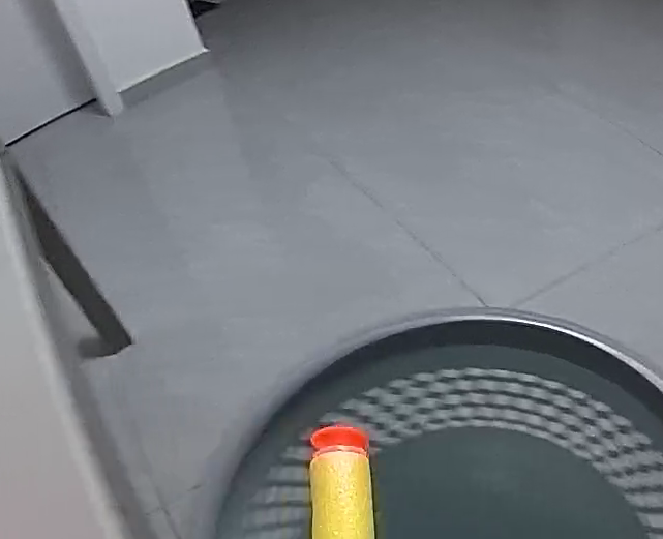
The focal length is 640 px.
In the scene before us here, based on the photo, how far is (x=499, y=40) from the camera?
85.23 inches

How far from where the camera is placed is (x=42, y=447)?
297 millimetres

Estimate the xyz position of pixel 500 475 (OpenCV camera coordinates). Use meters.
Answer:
(0.109, 0.129, 0.383)

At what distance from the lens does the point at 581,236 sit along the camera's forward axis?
136.5cm

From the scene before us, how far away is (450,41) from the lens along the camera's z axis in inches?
86.73

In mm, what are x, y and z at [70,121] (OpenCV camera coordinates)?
(-1045, -664, 2434)

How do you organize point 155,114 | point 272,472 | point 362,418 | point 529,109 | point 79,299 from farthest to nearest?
point 155,114 → point 529,109 → point 79,299 → point 362,418 → point 272,472

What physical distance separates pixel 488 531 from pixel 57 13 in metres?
2.504

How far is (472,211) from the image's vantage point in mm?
1483

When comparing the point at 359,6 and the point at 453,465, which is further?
the point at 359,6

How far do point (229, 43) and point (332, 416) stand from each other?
2532 mm

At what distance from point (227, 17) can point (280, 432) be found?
9.583 ft

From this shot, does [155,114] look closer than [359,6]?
Yes

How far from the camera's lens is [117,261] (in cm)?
164.3

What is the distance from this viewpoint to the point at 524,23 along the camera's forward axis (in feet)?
7.414

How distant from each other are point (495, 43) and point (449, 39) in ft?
0.561

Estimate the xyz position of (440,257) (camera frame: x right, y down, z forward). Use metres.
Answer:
(0.236, -0.032, 1.394)

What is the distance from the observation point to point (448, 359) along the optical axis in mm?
341

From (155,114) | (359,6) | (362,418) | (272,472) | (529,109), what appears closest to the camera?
(272,472)

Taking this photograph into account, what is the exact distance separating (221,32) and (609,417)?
9.081 ft

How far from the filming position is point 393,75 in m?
2.067

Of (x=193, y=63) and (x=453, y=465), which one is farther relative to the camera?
(x=193, y=63)

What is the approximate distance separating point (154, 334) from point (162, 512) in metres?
0.455
